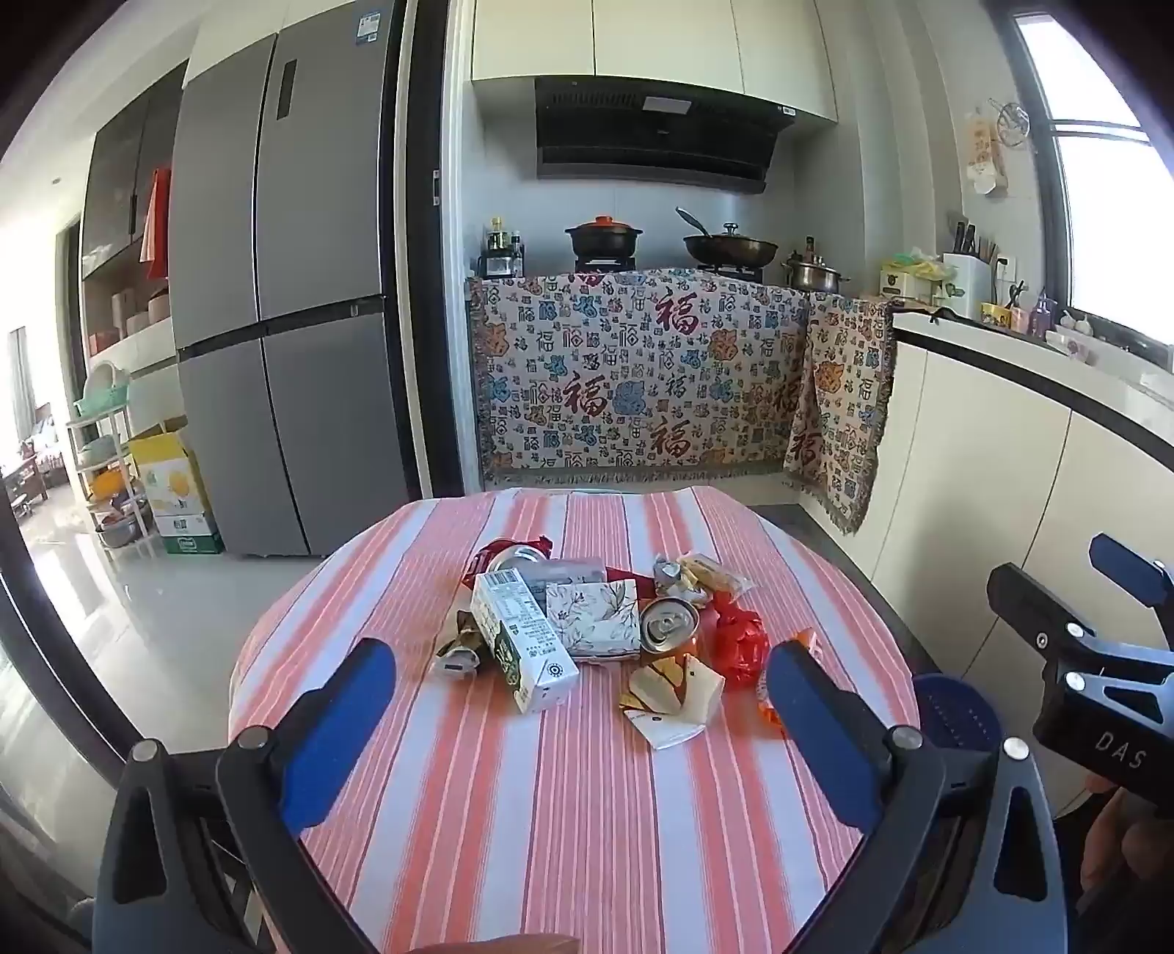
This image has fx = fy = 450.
Q: How wide does the hand have to open to take the white milk carton?
A: 5.1 centimetres
Q: Depth of the white milk carton from the viewer?
A: 32.0 centimetres
Q: Looking at this photo, what's the depth of the grey fridge?
A: 89.1 centimetres
